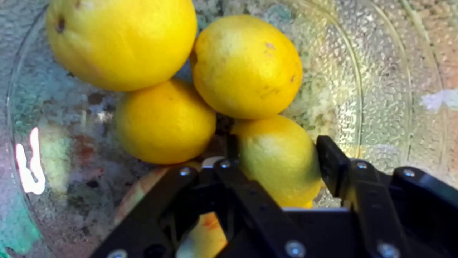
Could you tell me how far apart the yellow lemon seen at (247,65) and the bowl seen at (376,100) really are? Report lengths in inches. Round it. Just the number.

4

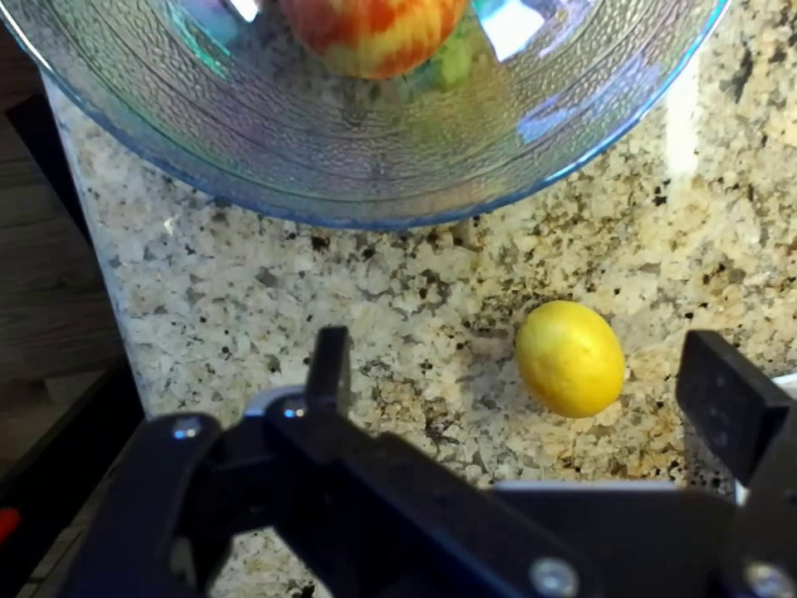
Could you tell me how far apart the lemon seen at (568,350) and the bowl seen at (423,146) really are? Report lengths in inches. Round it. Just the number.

5

